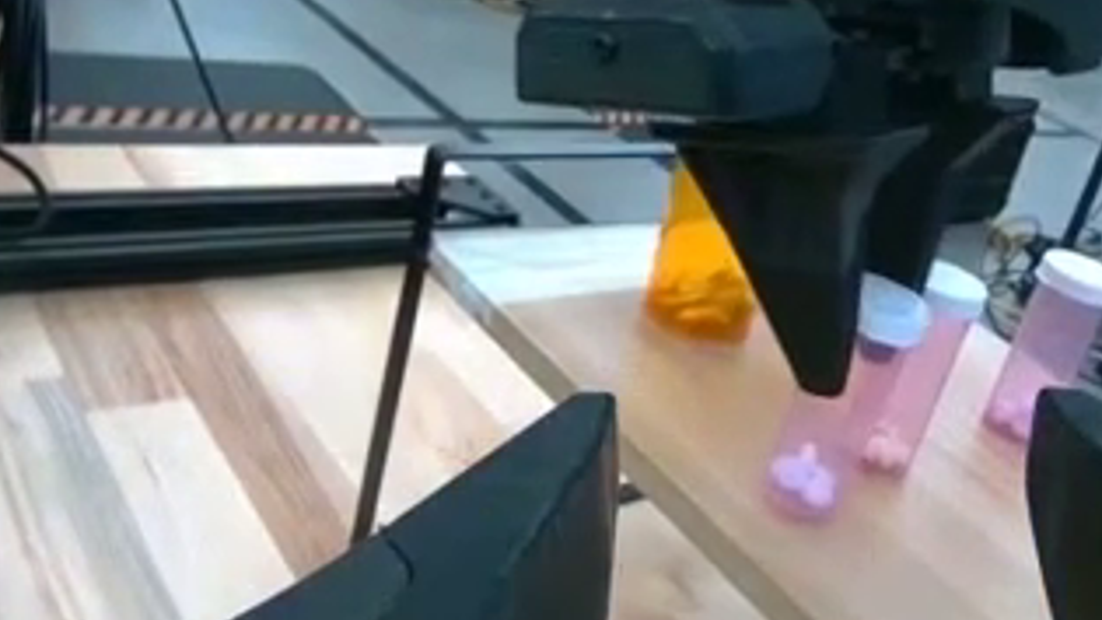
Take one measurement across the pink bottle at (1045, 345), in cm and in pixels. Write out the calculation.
Real size ~ 6.5 cm
Edges: (1001, 435), (1089, 260)
Apparent size = sqrt((1089 - 1001)**2 + (435 - 260)**2) = 196 px
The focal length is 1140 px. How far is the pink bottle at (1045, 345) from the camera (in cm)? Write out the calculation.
Distance from the camera = focal length * real size / apparent size = 1140 * 6.5 / 196 = 37.8 cm
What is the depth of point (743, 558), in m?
0.286
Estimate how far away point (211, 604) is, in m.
0.409
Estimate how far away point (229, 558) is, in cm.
43.3
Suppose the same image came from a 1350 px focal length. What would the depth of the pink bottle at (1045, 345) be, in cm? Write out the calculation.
Distance from the camera = focal length * real size / apparent size = 1350 * 6.5 / 196 = 44.8 cm
